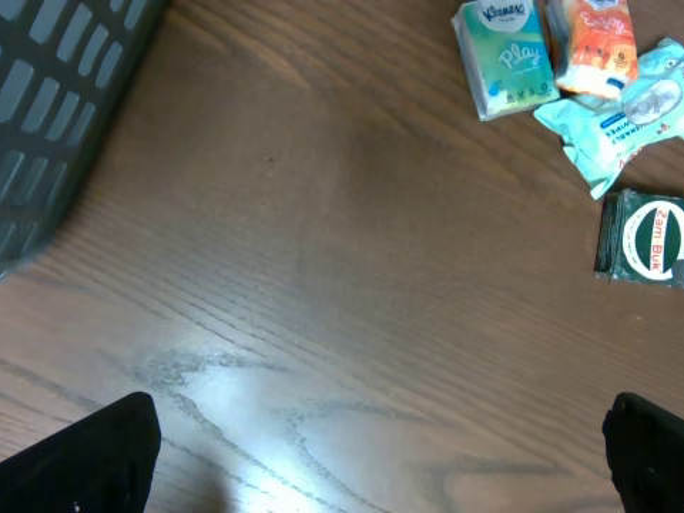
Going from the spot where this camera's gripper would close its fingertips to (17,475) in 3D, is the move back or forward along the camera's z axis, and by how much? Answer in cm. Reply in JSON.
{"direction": "back", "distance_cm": 3.0}

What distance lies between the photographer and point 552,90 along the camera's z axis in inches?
11.46

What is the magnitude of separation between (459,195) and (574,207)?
0.088 metres

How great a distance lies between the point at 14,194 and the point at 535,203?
1.017 ft

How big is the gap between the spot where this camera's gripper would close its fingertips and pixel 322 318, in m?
0.228

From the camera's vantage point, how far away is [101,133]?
0.308 metres

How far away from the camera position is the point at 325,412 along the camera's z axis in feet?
1.062

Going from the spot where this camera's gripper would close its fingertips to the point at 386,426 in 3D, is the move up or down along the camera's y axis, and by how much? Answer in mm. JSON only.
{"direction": "down", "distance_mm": 87}

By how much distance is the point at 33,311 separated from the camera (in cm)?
31.4

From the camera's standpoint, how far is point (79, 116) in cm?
25.3

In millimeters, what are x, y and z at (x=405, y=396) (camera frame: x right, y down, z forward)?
(46, 100, 326)

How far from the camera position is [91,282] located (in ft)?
1.033

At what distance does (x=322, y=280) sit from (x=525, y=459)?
0.200m

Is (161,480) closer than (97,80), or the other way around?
(97,80)

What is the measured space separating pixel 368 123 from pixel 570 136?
5.50 inches

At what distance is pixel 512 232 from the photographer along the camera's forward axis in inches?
12.80

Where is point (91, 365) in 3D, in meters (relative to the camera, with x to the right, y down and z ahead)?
(-0.164, 0.072, 0.317)

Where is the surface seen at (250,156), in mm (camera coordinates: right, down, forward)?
(-61, -67, 316)

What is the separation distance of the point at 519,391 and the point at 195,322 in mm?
234

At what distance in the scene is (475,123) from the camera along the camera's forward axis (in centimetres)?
32.1

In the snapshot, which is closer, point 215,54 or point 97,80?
point 97,80

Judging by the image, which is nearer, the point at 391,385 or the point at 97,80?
the point at 97,80

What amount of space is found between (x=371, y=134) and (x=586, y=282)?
0.628ft

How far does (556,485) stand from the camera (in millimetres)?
332

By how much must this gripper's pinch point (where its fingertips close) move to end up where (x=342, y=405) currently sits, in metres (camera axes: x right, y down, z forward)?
(-0.006, 0.070, 0.229)
